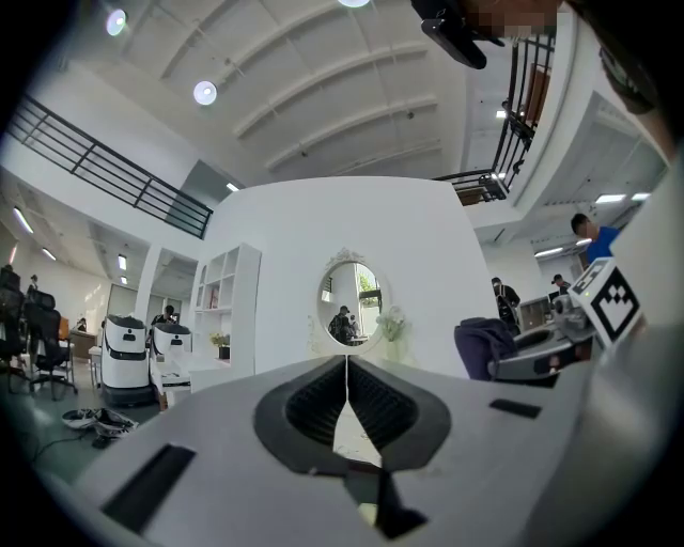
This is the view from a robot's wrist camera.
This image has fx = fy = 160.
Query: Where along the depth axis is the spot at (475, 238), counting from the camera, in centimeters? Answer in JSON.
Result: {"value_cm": 85.3}
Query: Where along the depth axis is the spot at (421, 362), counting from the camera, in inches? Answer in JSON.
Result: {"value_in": 30.9}
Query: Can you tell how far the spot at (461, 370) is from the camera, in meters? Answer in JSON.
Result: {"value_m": 0.687}
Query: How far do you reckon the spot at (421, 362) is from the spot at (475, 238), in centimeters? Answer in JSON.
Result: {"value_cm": 83.8}
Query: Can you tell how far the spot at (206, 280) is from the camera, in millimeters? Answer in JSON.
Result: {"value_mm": 1590}
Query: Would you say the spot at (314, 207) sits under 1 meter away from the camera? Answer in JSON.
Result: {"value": false}
